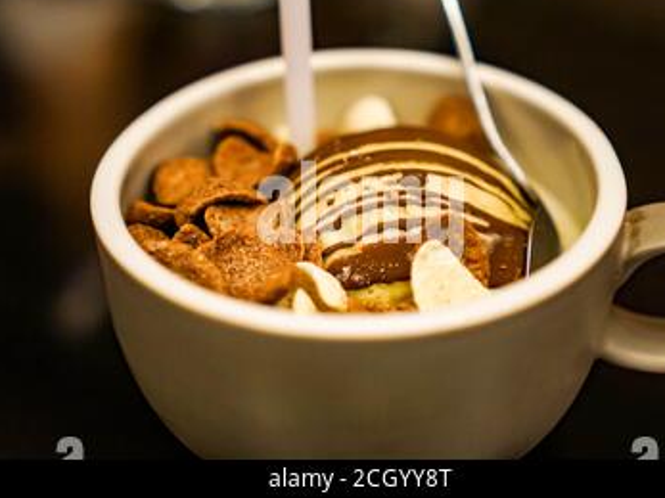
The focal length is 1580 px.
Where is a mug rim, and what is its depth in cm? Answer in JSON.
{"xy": [386, 320], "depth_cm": 30.9}
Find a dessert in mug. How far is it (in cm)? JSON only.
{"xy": [342, 215], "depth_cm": 35.6}
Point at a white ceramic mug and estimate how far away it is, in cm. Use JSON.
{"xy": [409, 355], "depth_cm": 31.0}
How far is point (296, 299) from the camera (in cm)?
32.8
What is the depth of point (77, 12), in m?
0.465
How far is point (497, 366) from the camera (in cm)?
31.9
